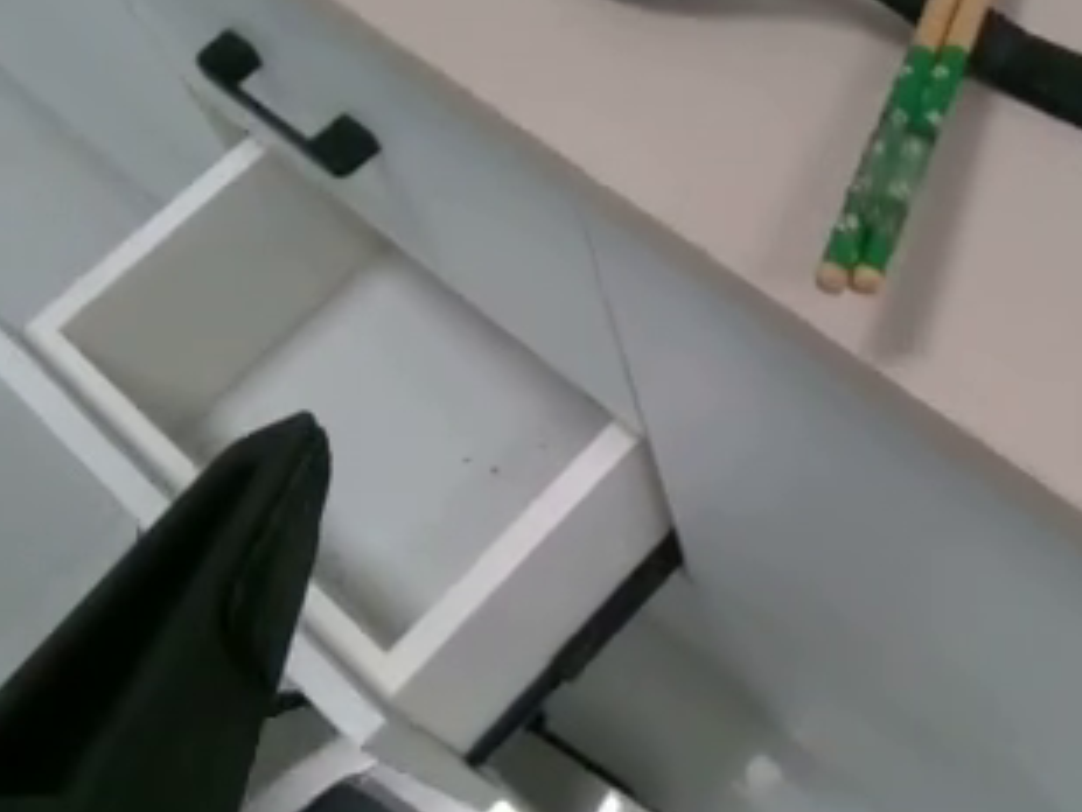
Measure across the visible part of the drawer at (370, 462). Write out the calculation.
True size ≈ 35.4 cm
Edges: (107, 258), (594, 636)
Apparent size = √((594 − 107)² + (636 − 258)²) = 616 px
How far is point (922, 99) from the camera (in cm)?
24.8
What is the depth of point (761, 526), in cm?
48.8
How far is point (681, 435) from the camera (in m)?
0.46
